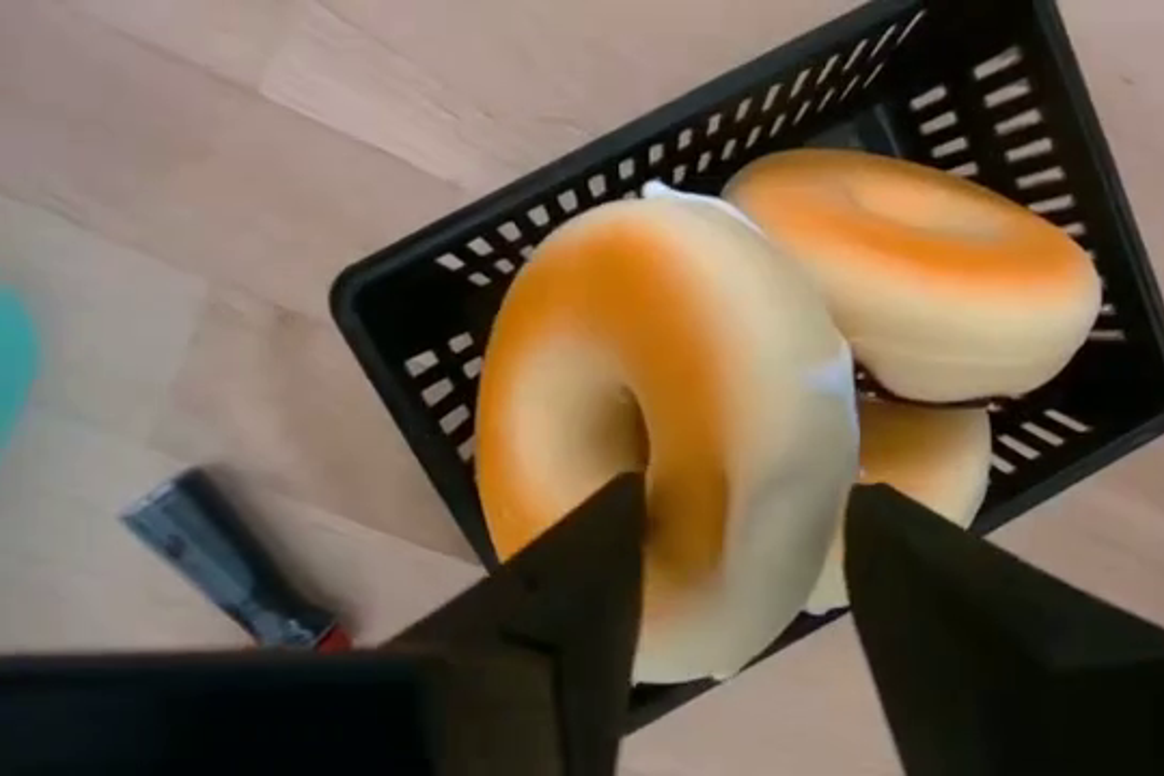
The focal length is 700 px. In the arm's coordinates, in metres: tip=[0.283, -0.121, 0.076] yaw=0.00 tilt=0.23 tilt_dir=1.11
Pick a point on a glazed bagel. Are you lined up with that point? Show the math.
Glazed bagel: pixel (671, 354)
Where the gripper would land: (751, 502)
Gap right in the image ≈ -0.013 m
Gap up in the image ≈ 0.023 m
Image right, in the arm's axes = (cos(yaw), sin(yaw)) = (cos(0.00), sin(0.00)) = (1.000, 0.000)
Image up, in the arm's axes = (-sin(yaw), cos(yaw)) = (0.000, 1.000)
Move = gap right * image right + gap up * image up = -0.013 * (1.000, 0.000) + 0.023 * (0.000, 1.000) = (-0.013, 0.023) m
Target = tip + move = (0.283, -0.121) + (-0.013, 0.023) = (0.270, -0.098) m
Length of the move = sqrt((-0.013)^2 + 0.023^2) = 0.026 m
Lined up (within 0.02 m)? 0.026 >= 0.02, so no
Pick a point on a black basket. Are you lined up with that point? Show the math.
Black basket: pixel (934, 82)
Where the gripper would land: (751, 502)
Gap right in the image ≈ 0.062 m
Gap up in the image ≈ 0.083 m
Image right, in the arm's axes = (cos(yaw), sin(yaw)) = (cos(0.00), sin(0.00)) = (1.000, 0.000)
Image up, in the arm's axes = (-sin(yaw), cos(yaw)) = (0.000, 1.000)
Move = gap right * image right + gap up * image up = 0.062 * (1.000, 0.000) + 0.083 * (0.000, 1.000) = (0.062, 0.083) m
Target = tip + move = (0.283, -0.121) + (0.062, 0.083) = (0.345, -0.038) m
Length of the move = sqrt(0.062^2 + 0.083^2) = 0.104 m
Lined up (within 0.02 m)? 0.104 >= 0.02, so no
